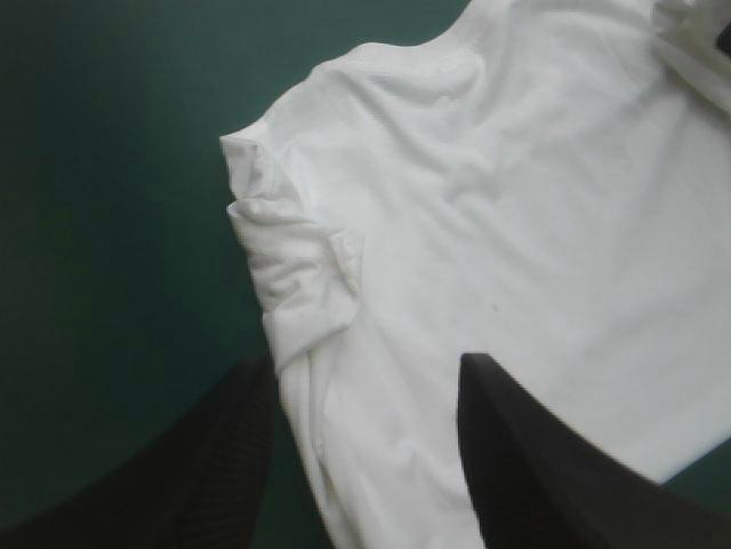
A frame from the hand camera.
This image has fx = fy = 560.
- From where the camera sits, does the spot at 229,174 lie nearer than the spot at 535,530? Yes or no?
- No
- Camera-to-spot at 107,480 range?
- Approx. 74mm
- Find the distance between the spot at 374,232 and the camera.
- Approx. 375mm
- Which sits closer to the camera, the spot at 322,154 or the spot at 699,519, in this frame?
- The spot at 699,519
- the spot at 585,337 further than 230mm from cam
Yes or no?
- Yes
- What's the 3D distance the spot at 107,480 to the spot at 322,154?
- Approx. 328mm
